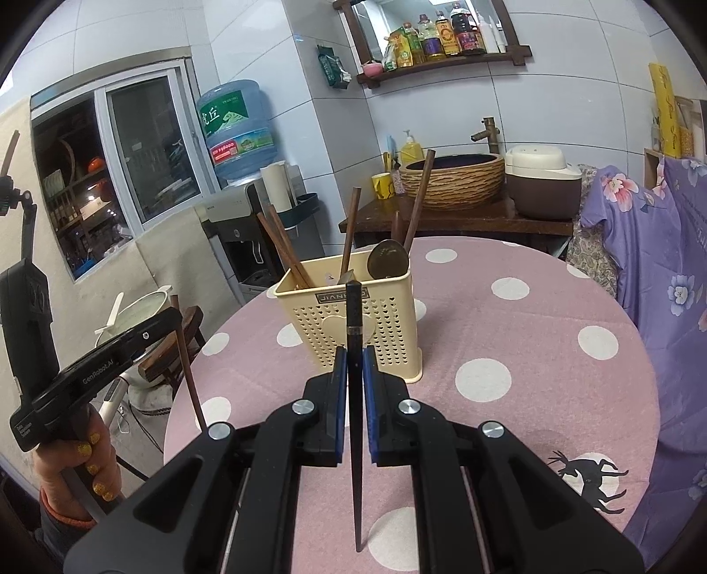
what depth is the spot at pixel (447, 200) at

About 76.7 cm.

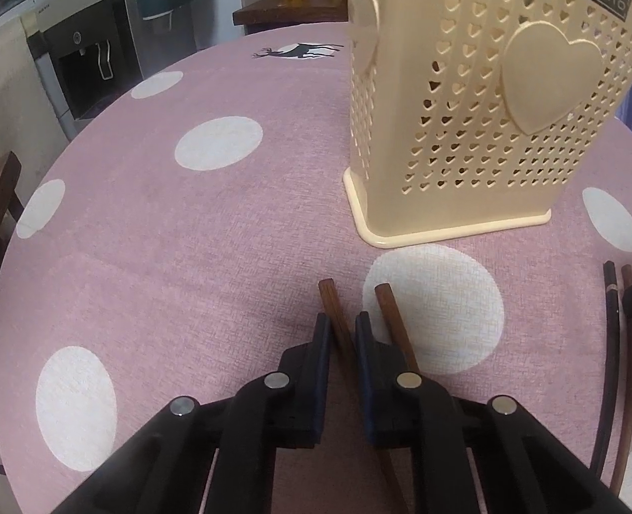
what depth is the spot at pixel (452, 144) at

About 10.5 cm.

